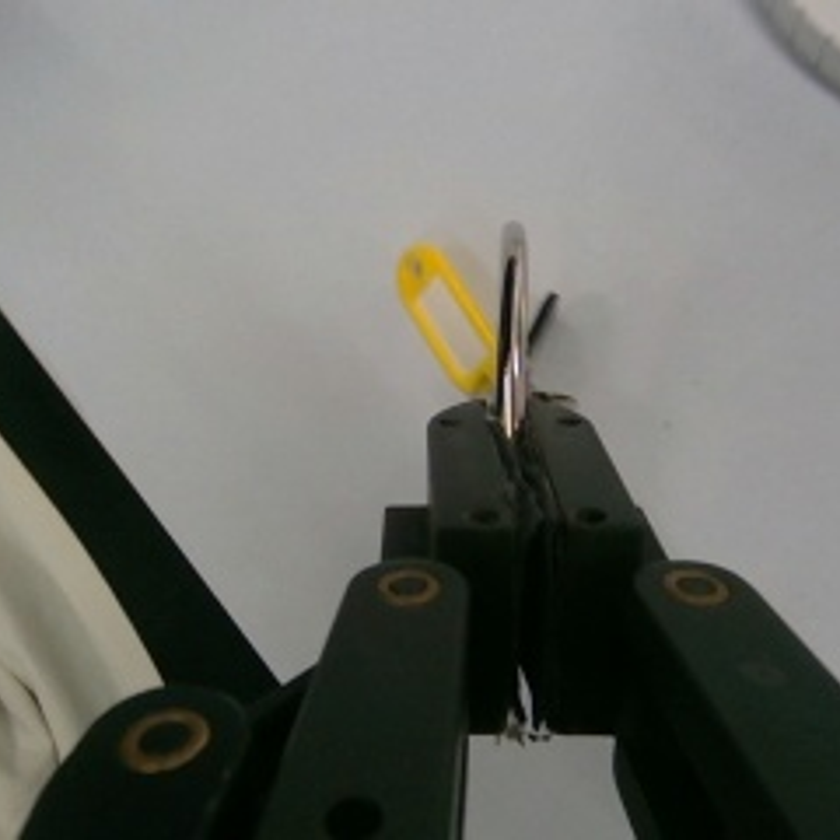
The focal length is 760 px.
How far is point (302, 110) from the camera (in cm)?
24.6
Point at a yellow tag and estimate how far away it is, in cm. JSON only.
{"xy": [421, 271], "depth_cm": 23.1}
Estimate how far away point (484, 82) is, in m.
0.229
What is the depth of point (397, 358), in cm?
23.4
